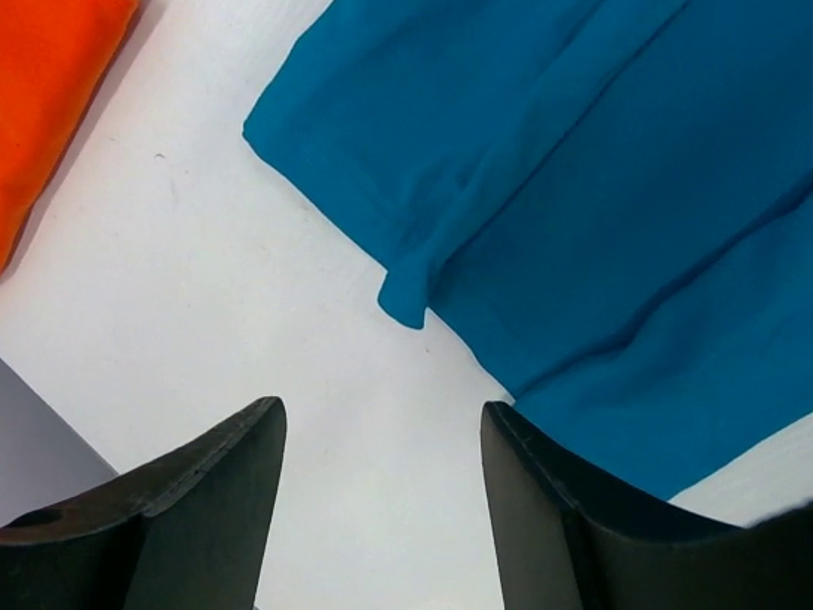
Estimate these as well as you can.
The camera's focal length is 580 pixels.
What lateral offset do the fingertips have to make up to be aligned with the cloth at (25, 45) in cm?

left 15.3 cm

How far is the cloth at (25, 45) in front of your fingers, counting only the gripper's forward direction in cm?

16.5 cm

